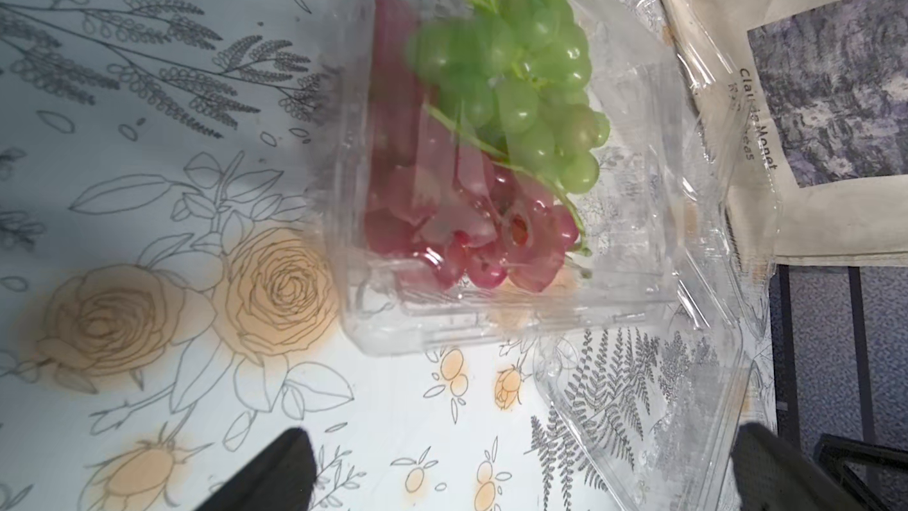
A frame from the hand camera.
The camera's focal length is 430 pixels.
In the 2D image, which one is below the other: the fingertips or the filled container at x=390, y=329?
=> the fingertips
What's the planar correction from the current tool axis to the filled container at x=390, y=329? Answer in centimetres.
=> 4.9 cm left, then 3.1 cm down
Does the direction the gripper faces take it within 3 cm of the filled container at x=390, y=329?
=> no
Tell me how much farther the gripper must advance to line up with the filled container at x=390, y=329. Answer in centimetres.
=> 6.6 cm
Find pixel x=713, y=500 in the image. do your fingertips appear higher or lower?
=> higher
